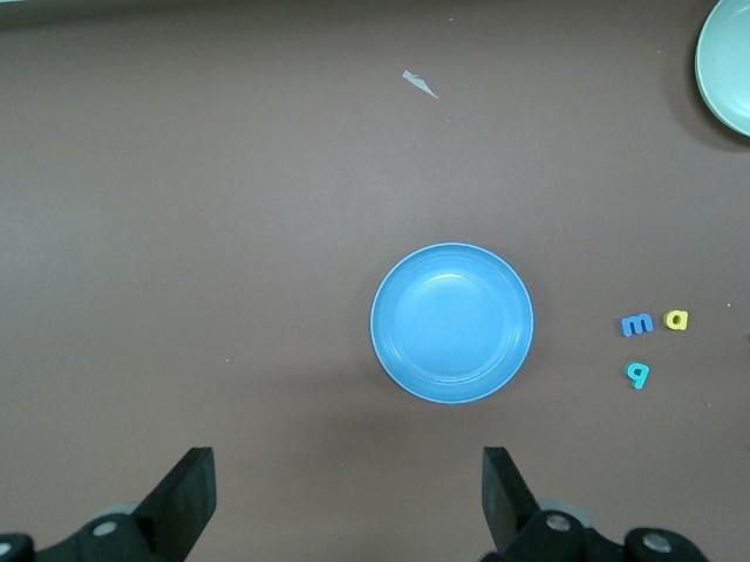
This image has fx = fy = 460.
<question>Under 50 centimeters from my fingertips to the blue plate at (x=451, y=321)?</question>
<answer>Yep.</answer>
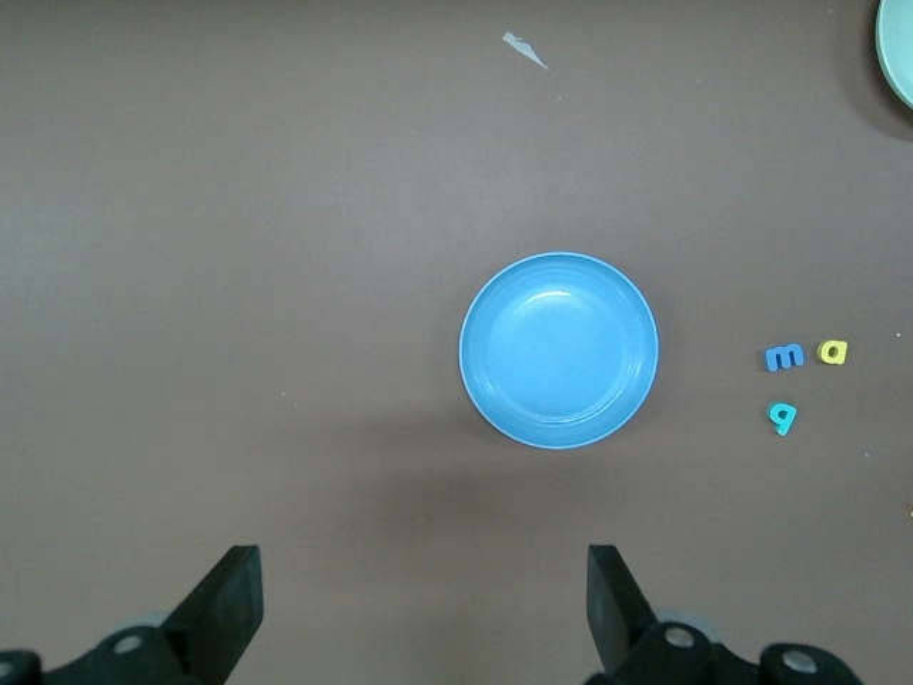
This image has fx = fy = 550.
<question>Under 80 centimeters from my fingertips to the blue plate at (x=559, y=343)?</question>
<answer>Yep.</answer>
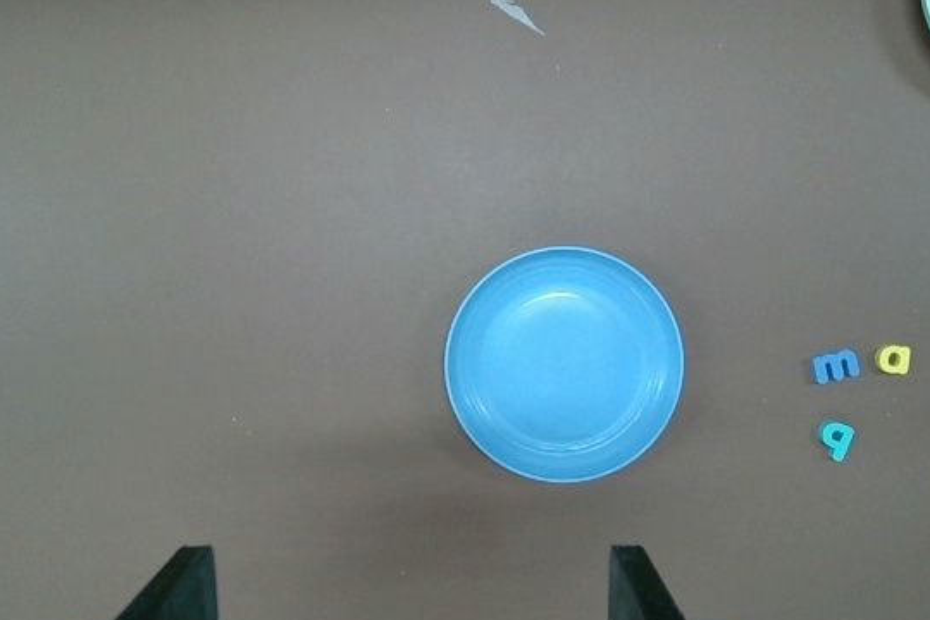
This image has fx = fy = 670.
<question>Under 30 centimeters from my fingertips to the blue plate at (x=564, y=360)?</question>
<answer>Nope.</answer>
